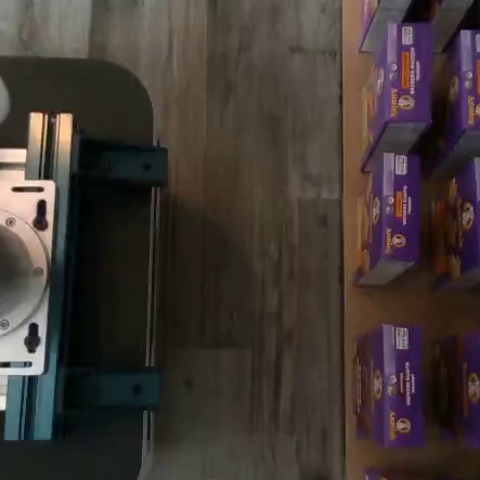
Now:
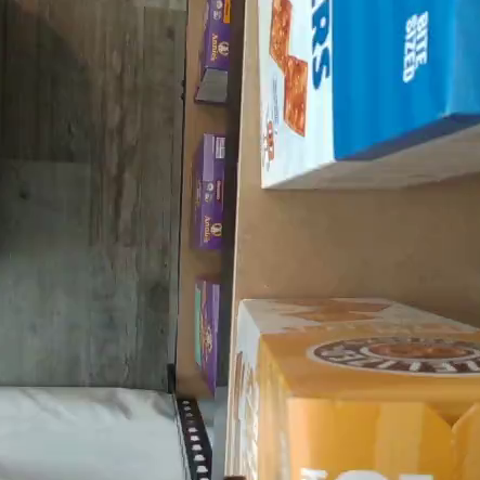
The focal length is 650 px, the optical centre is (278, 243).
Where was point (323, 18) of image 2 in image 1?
out of view
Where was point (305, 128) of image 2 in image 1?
out of view
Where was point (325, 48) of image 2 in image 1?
out of view
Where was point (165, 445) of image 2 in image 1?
out of view
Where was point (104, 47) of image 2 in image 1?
[262, 237]
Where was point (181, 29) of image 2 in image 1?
[334, 216]
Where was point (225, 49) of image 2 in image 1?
[400, 241]
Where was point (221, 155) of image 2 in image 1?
[402, 346]
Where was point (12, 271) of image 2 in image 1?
[176, 464]
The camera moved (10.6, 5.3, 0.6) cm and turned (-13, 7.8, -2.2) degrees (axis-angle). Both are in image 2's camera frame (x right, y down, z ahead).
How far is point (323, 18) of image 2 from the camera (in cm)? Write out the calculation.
In image 1: out of view, so can't triangulate
Depth by eye ~ 20.8 cm
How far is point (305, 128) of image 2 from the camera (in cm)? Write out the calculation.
In image 1: out of view, so can't triangulate
Depth by eye ~ 23.4 cm
